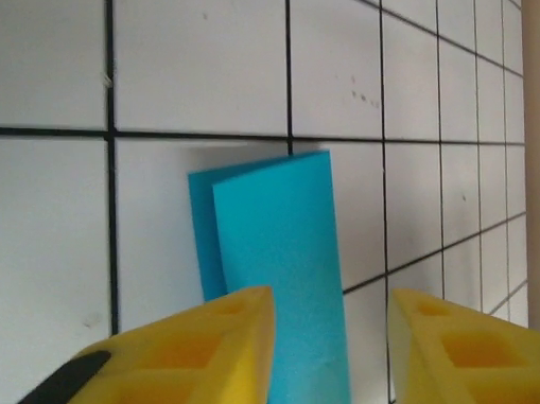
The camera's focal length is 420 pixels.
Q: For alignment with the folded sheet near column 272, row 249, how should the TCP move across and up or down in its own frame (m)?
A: left 0.028 meters / down 0.065 meters
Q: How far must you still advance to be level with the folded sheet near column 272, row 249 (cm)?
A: 10.0 centimeters
